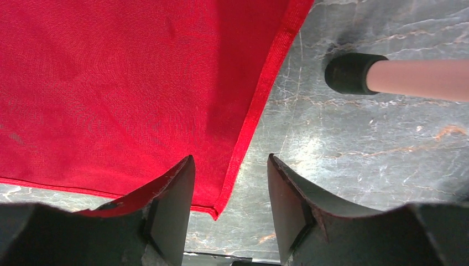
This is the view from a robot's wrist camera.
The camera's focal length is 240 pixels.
[request] Tell me the gap between the fingertips and the thin bright red cloth napkin at (137, 78).
[a] 129 mm
[b] 73 mm
[c] 230 mm
[reply] b
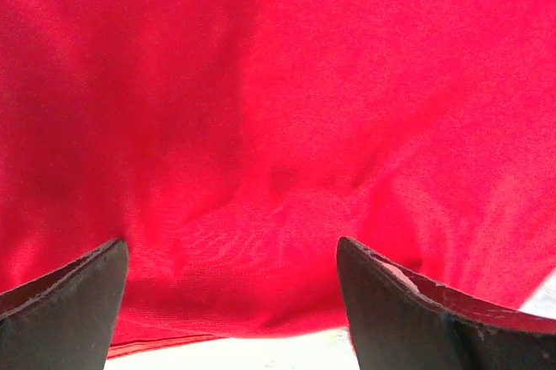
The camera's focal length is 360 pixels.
[request] Tell me the gap between the fingertips and the cloth at (225, 132).
[a] 92 mm
[b] 25 mm
[c] 48 mm
[reply] c
